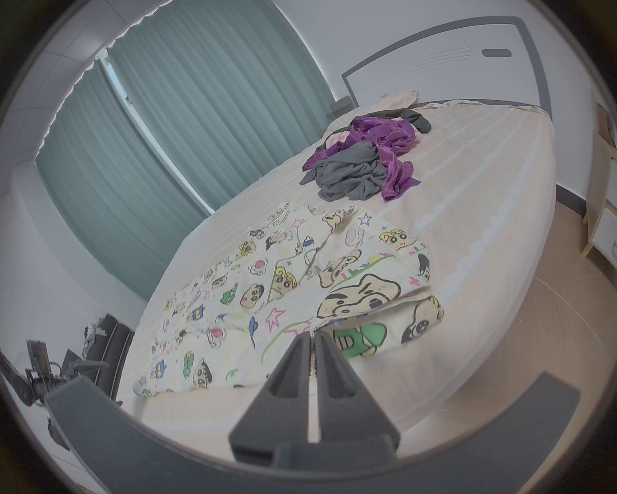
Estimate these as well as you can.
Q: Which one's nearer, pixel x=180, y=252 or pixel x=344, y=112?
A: Pretty sure it's pixel x=180, y=252.
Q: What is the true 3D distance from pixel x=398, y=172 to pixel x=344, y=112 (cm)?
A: 153.8 centimeters or so.
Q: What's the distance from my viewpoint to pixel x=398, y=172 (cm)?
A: It's roughly 27.6 centimeters from the lens.
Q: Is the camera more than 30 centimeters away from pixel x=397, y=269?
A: no
